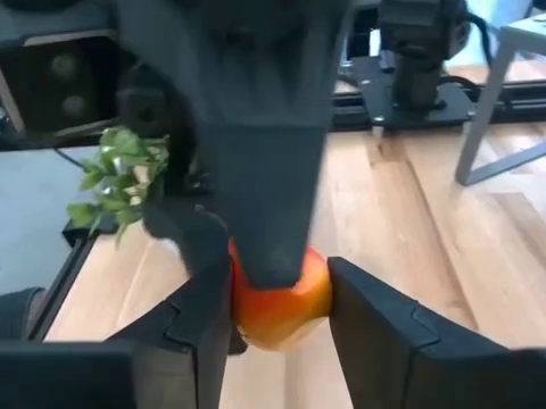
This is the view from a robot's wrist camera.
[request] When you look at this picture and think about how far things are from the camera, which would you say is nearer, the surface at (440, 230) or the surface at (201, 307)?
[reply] surface at (201, 307)
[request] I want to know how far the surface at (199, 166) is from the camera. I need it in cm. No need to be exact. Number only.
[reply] 17
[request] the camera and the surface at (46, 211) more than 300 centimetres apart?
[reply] no
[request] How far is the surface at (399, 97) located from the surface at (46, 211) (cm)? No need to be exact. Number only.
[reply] 171
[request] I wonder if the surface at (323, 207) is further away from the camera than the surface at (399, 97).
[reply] no
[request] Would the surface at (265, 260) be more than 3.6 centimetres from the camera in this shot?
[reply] yes
